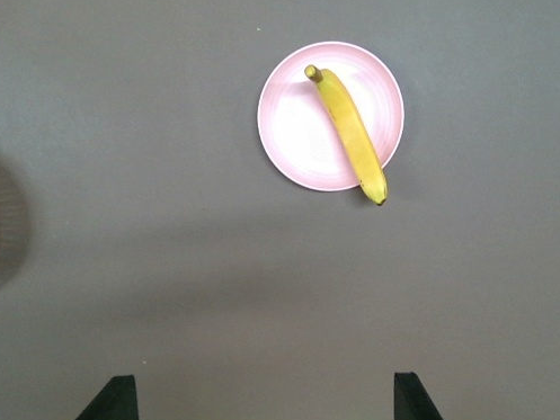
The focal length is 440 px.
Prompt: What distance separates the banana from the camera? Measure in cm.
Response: 55.9

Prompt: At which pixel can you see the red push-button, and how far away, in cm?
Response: Not in view.

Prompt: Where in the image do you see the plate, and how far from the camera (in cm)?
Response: (294, 131), 60.6cm

